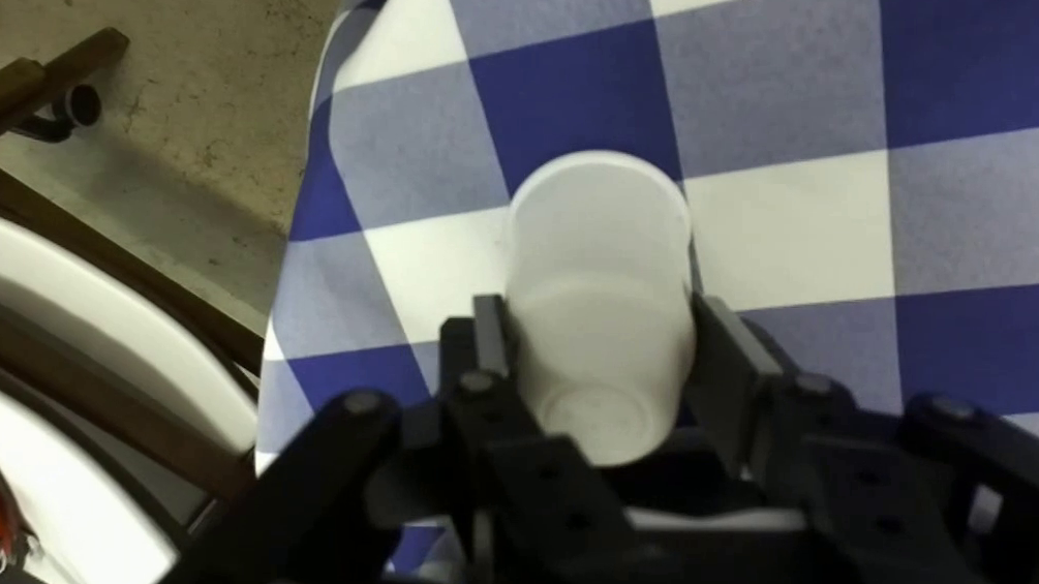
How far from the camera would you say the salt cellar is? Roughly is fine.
About 154 millimeters.
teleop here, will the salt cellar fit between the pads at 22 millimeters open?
No.
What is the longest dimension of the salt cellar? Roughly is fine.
About 76 millimeters.
